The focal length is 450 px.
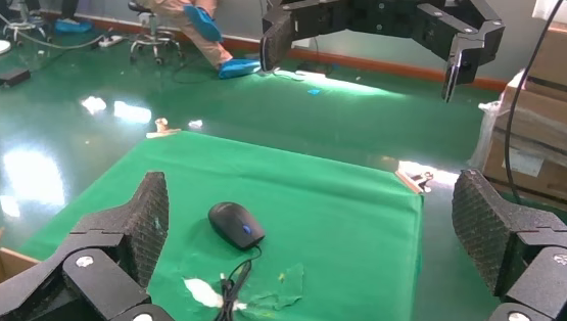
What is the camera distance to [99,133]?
1.49m

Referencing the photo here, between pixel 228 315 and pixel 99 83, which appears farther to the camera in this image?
pixel 99 83

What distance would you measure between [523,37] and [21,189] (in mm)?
1819

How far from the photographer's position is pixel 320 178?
0.95 metres

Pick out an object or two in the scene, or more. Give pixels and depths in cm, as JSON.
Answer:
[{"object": "mouse", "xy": [235, 224], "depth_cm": 77.7}]

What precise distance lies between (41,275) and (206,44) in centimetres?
199.8

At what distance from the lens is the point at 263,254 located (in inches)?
29.83

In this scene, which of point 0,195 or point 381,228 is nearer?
point 381,228

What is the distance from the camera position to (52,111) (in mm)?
1596

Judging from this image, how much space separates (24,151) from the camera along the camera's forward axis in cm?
137.6

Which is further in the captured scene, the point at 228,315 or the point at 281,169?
the point at 281,169

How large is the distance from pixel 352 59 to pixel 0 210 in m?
1.58

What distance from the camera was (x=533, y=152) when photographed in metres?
1.18

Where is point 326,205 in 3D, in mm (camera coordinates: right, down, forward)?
(84, 89, 873)

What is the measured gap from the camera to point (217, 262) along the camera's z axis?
29.03 inches

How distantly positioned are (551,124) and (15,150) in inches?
60.66

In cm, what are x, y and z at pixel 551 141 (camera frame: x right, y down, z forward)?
(69.3, -4.9, 114.3)

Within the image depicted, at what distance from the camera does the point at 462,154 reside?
138.6 centimetres
